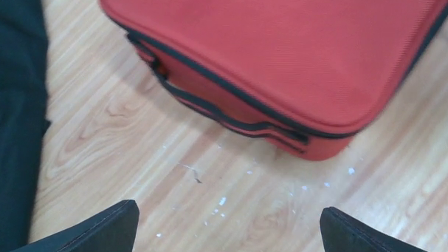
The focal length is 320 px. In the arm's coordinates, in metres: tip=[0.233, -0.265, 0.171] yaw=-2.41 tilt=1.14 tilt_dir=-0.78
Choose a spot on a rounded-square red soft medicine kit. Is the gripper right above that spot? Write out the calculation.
Rounded-square red soft medicine kit: pixel (287, 63)
Where the gripper would land: (251, 235)
Offset right in the image ~ 0.032 m
Offset up in the image ~ 0.108 m
Image right, in the arm's axes = (cos(yaw), sin(yaw)) = (cos(-2.41), sin(-2.41)) = (-0.744, -0.668)
Image up, in the arm's axes = (-sin(yaw), cos(yaw)) = (0.668, -0.744)
Move = offset right * image right + offset up * image up = 0.032 * (-0.744, -0.668) + 0.108 * (0.668, -0.744) = (0.048, -0.102) m
Target = tip + move = (0.233, -0.265) + (0.048, -0.102) = (0.281, -0.367) m
Length of the move = sqrt(0.048**2 + (-0.102)**2) = 0.113 m
Lined up (within 0.02 m)? 0.113 >= 0.02, so no
